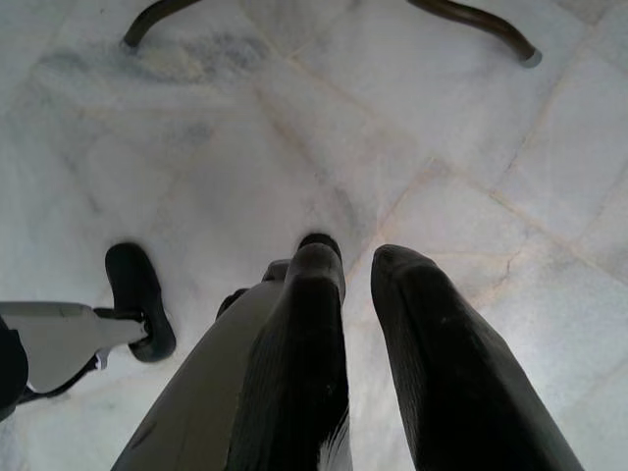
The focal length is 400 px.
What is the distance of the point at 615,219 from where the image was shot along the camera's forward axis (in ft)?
1.967

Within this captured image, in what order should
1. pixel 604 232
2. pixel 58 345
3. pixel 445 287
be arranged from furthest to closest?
pixel 604 232, pixel 58 345, pixel 445 287

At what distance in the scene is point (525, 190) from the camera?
0.607m

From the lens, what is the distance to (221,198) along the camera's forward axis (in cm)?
63.6

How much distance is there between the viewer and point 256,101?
63.1 cm

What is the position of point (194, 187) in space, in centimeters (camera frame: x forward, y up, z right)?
(63.9, 7.0, -19.1)

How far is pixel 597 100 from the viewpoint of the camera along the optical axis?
0.598 m

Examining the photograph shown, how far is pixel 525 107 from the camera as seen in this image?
0.605 m

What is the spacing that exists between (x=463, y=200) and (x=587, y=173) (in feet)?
0.627

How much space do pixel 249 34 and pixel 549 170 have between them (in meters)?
0.515

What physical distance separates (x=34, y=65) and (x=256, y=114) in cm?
38.6

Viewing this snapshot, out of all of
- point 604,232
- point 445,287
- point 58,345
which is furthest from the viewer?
point 604,232

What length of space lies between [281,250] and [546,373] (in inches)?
17.94

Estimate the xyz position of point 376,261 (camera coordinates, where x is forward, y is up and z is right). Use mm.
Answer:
(99, -8, 16)

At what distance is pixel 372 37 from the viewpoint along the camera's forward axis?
61.8cm

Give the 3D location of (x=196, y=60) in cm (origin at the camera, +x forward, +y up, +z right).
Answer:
(63.8, 27.7, -18.8)

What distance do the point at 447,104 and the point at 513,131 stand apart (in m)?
0.109

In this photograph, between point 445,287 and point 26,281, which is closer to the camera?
point 445,287

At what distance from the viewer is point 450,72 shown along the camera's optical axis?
2.004 ft

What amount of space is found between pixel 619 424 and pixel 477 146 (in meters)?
0.478

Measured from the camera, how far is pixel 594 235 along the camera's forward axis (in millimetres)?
602

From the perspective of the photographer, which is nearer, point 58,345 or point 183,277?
point 58,345
